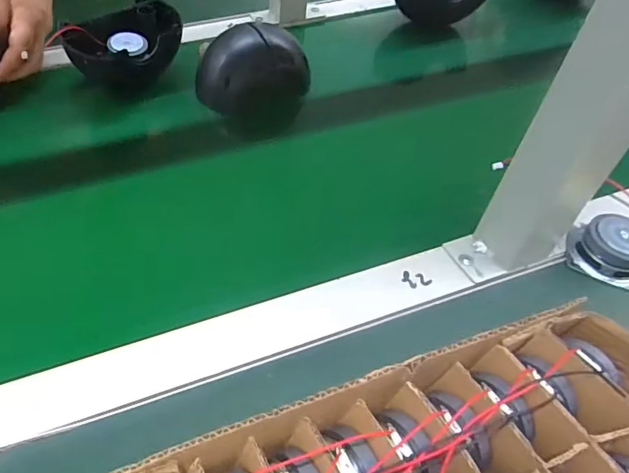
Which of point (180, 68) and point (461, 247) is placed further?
point (180, 68)

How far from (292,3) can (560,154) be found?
0.44 meters

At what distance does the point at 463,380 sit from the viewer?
26.2 cm

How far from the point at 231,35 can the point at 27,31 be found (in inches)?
8.70

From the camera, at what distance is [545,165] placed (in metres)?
0.32

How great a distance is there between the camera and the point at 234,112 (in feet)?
1.61

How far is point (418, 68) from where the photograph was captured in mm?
674

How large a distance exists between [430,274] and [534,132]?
11.9cm

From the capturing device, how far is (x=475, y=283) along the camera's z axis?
37.0 cm

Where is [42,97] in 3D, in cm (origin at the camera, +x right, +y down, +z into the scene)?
(-32.4, -16.5, 50.5)

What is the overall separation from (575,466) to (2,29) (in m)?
0.60

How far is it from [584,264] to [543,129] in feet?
0.42

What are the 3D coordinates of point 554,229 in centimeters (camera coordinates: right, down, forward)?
(16.6, -0.6, 36.6)

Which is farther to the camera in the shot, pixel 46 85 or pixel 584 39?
pixel 46 85

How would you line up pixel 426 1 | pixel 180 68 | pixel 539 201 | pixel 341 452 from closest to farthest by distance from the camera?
pixel 341 452
pixel 539 201
pixel 180 68
pixel 426 1

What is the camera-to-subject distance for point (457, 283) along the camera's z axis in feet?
1.21

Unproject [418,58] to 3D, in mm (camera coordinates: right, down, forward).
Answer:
(138, -249, 671)

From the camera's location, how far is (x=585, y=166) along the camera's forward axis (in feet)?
1.03

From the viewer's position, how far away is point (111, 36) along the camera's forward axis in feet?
1.57

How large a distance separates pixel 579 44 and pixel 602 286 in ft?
0.61

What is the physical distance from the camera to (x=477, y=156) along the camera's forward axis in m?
0.41

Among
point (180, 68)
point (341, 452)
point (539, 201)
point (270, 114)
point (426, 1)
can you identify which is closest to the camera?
point (341, 452)
